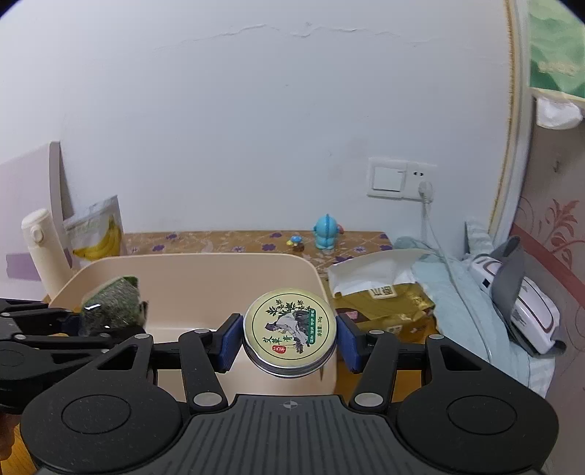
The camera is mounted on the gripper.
How far does the yellow box at (384, 303) lie from the point of view of this shot?
A) 31.2 centimeters
B) 16.8 centimeters
=> A
is the point at (103, 318) behind the point at (194, 46) depth-wise
A) No
B) Yes
=> A
Camera-to-blue figurine at (325, 231) range?
A) 7.1 centimeters
B) 13.8 centimeters
C) 27.2 centimeters
D) 53.3 centimeters
=> D
Relative to the camera, is the bag at (113, 303) farther off than the round yellow tin at (290, 329)?
A) No
B) Yes
=> B
the point at (264, 381) or the point at (459, 193) nearer to camera
A) the point at (459, 193)
B) the point at (264, 381)
=> B
Tell me how far into the scene the point at (264, 99) sits, measured from the camera.
A) 89.4 centimeters
B) 48.5 centimeters
C) 26.3 centimeters
=> B
